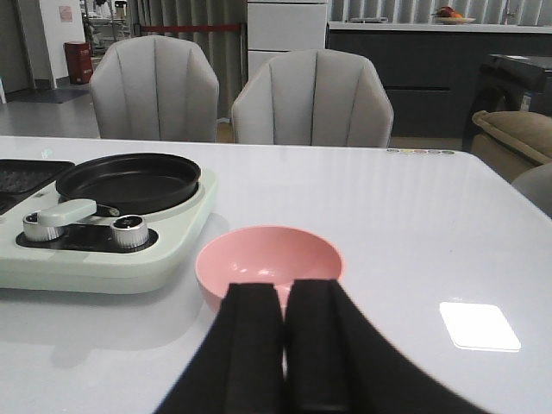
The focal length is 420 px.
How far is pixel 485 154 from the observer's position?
152.8 cm

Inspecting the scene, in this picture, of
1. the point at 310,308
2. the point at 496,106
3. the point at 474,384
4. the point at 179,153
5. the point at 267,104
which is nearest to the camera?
the point at 310,308

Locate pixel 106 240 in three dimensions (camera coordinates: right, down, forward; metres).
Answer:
(-0.157, 0.041, 0.402)

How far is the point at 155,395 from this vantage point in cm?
31.7

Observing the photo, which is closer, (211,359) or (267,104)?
(211,359)

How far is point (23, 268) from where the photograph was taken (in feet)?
1.25

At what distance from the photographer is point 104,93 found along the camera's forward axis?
1621 millimetres

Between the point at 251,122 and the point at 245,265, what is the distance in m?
0.90

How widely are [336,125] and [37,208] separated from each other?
980mm

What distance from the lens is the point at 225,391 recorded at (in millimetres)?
71

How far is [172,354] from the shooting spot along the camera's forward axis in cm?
35.4

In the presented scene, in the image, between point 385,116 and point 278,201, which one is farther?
point 385,116

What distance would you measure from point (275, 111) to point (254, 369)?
127.9 centimetres

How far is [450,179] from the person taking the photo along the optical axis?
0.73m

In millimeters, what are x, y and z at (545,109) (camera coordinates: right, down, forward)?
(1002, -322, 1579)

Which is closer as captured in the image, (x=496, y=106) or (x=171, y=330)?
(x=171, y=330)

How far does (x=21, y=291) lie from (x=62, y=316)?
6.5 cm

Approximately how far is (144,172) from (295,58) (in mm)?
877

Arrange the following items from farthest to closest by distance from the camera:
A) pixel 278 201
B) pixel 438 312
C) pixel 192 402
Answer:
pixel 278 201 > pixel 438 312 > pixel 192 402

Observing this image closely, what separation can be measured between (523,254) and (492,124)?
1152 millimetres

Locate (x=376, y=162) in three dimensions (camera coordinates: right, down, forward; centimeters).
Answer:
(19.6, -6.6, 81.2)

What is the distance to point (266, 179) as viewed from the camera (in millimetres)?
719

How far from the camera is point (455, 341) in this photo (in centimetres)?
37.4
